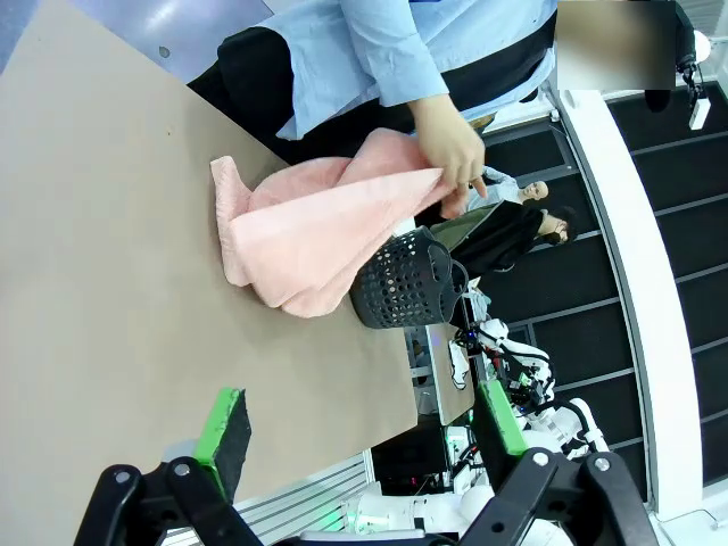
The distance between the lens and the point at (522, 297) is 195 in.
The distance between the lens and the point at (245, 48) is 24 in.
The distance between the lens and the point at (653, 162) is 164 in.
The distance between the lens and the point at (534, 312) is 191 in.
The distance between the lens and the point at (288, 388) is 25 in.
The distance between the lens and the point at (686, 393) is 137 in.
